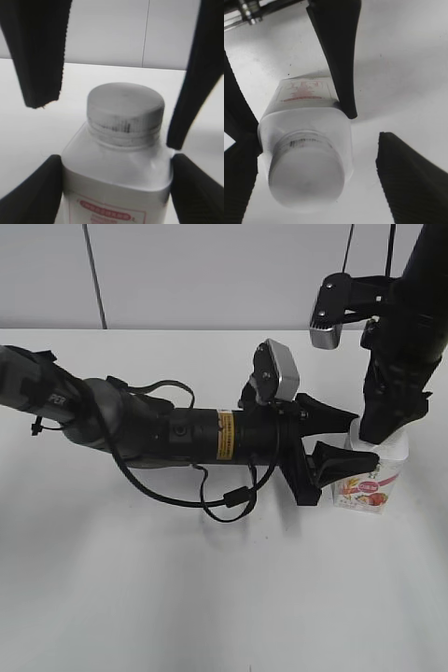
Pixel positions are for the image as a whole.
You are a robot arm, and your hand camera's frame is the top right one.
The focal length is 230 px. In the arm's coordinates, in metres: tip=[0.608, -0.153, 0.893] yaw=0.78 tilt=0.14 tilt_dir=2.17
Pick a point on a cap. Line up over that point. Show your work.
Cap: pixel (305, 179)
Spot straight below the gripper: (318, 151)
Error right in the image ≈ -0.006 m
Error up in the image ≈ -0.008 m
Image right, in the arm's axes = (cos(yaw), sin(yaw)) = (cos(0.78), sin(0.78)) = (0.711, 0.703)
Image up, in the arm's axes = (-sin(yaw), cos(yaw)) = (-0.703, 0.711)
Move = error right × image right + error up × image up = -0.006 × (0.711, 0.703) + (-0.008) × (-0.703, 0.711) = (0.001, -0.010) m
Goal = tip + move = (0.608, -0.153) + (0.001, -0.010) = (0.609, -0.163) m
Distance to move = √(0.001² + (-0.010)²) = 0.010 m
Lined up already (within 0.02 m)? 0.010 < 0.02, so yes
